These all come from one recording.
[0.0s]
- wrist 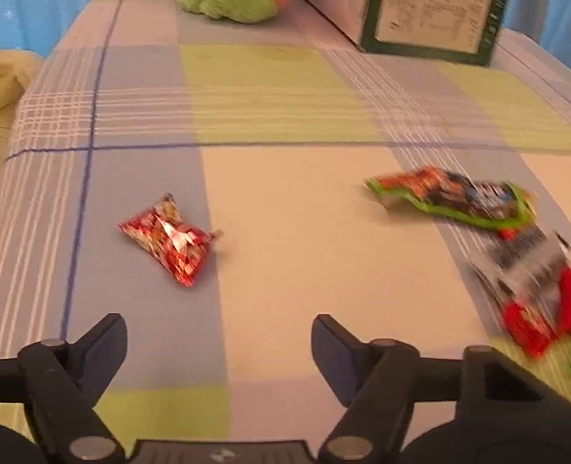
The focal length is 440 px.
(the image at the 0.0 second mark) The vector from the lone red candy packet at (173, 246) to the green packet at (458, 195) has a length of 180 millimeters.
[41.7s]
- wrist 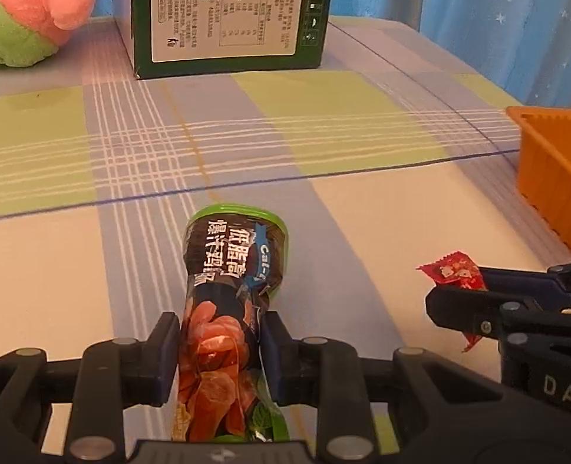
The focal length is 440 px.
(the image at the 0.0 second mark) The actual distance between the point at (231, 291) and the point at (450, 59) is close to 430 millimeters.
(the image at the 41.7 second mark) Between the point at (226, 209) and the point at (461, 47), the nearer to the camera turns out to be the point at (226, 209).
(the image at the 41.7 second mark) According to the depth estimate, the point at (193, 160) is 303 millimeters from the camera.
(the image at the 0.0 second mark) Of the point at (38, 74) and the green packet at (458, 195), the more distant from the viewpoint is the point at (38, 74).
